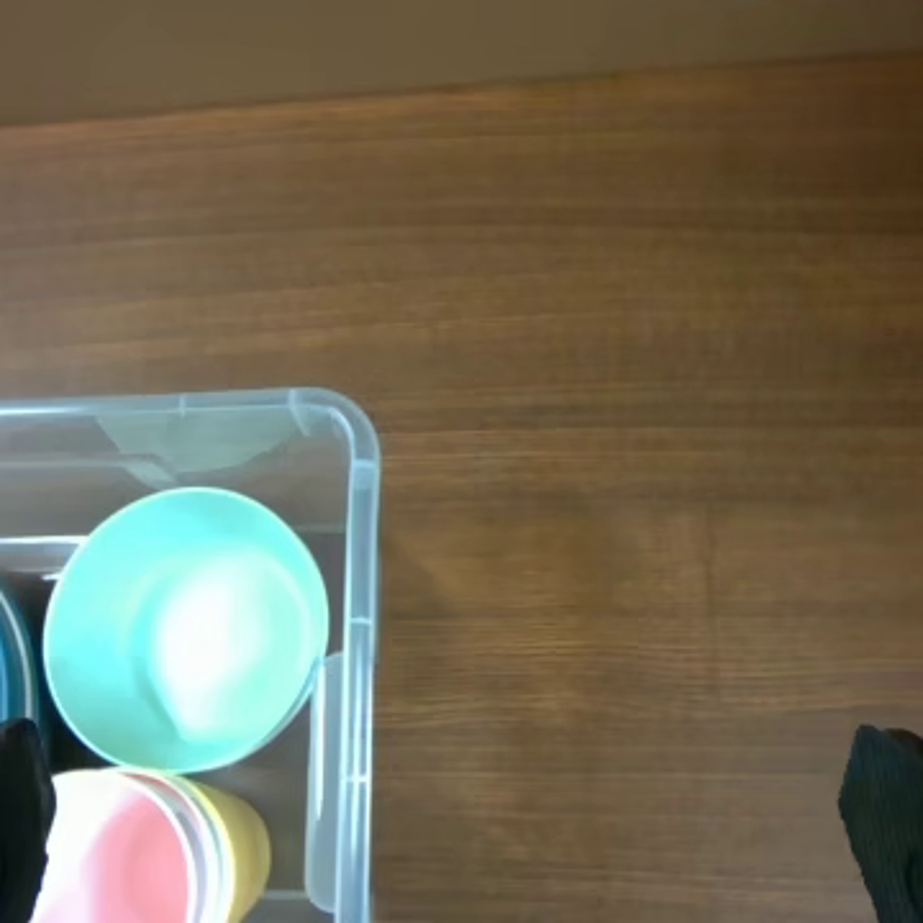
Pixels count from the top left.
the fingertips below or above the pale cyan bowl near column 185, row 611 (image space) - Below.
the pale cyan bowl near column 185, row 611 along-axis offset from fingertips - 25.9 cm.
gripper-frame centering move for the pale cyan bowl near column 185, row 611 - 13.7 cm left, 16.1 cm down.
